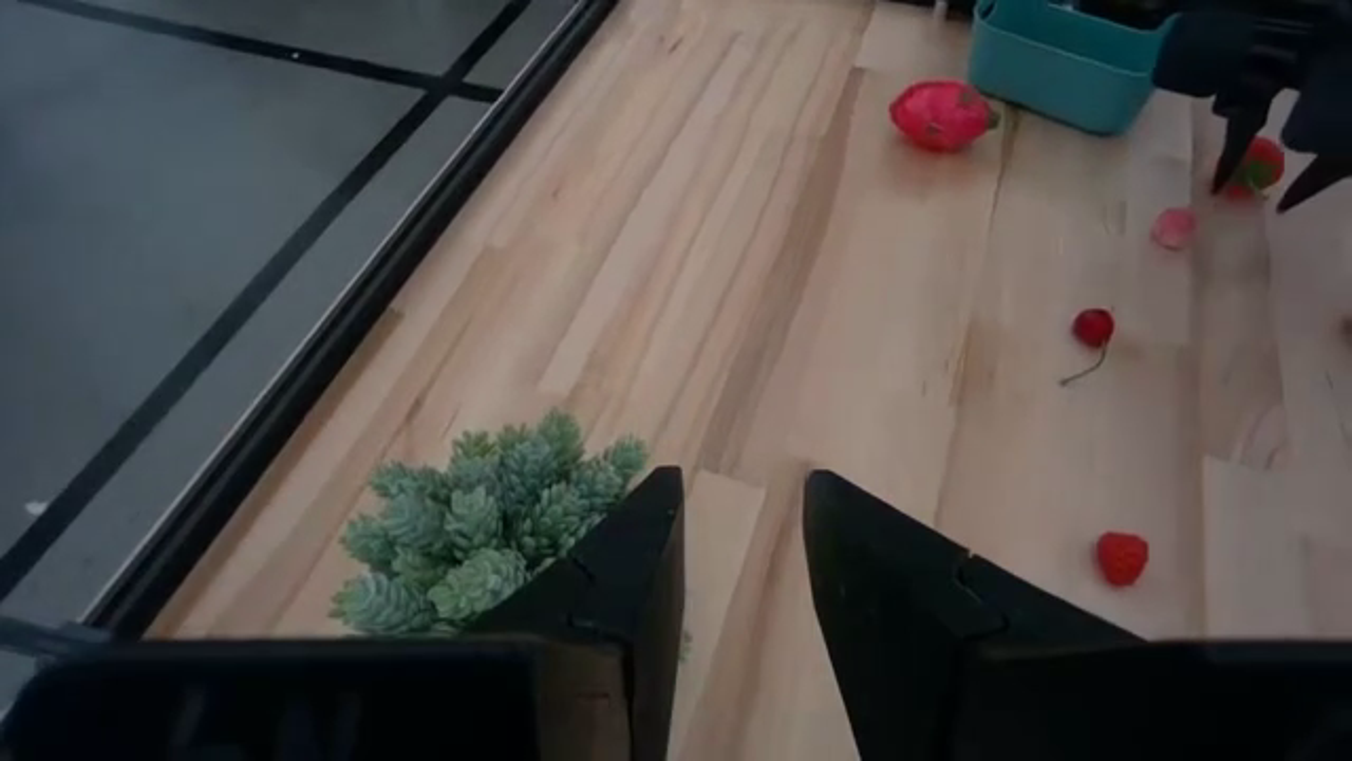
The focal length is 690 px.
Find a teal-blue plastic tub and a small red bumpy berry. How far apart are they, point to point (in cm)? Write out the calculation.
Teal-blue plastic tub: at (1059, 62), depth ≈ 50.7 cm
Small red bumpy berry: at (1120, 550), depth ≈ 35.3 cm
Gap across the image ≈ 33.3 cm
Depth gap = 50.7 - 35.3 = 15.4 cm
Straight-line distance = sqrt(gap across the image^2 + depth gap^2) = sqrt(33.3^2 + 15.4^2) = 36.7 cm
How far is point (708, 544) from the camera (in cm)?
38.0
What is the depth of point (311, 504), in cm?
40.3
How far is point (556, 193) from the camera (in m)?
0.541
